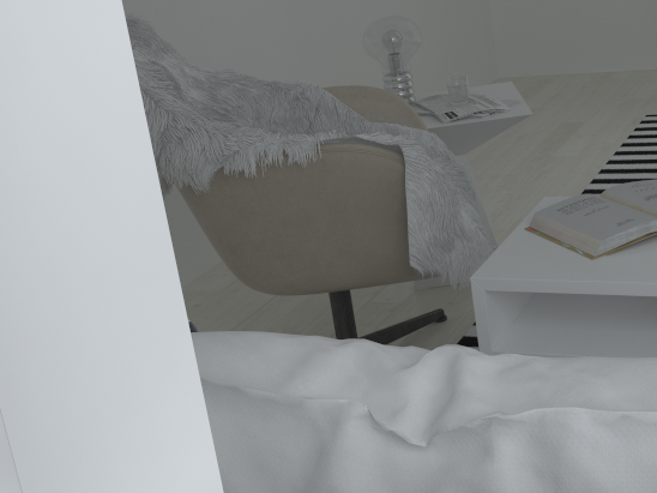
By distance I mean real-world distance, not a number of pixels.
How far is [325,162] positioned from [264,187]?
15 centimetres

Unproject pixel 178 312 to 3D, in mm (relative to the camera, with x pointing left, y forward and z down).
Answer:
(49, 356, 21)

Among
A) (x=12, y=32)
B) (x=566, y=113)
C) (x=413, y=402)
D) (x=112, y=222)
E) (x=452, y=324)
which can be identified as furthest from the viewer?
(x=566, y=113)

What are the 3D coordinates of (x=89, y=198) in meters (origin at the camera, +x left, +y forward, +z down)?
(0.07, 0.32, -0.01)

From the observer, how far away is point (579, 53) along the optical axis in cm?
594

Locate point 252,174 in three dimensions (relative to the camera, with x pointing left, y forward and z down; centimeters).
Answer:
(16, 221, -15)

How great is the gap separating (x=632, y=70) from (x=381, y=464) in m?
5.51

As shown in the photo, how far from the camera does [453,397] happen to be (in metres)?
0.69

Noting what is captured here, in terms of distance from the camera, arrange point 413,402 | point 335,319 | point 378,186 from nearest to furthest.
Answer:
point 413,402
point 378,186
point 335,319

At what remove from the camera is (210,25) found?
12.1ft

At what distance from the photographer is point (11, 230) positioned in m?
0.29

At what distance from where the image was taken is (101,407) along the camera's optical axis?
32cm

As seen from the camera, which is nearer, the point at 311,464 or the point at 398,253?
the point at 311,464

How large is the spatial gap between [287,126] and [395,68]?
566mm

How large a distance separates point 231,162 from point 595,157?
242 centimetres

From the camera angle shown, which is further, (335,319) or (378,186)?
(335,319)

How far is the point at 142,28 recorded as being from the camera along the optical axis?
2528 millimetres

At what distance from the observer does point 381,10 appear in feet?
15.9

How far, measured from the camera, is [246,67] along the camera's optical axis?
388 cm

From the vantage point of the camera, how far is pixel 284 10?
4107mm

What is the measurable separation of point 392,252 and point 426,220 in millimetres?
156

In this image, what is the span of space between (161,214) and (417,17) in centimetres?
500

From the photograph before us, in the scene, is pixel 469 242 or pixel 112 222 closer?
pixel 112 222
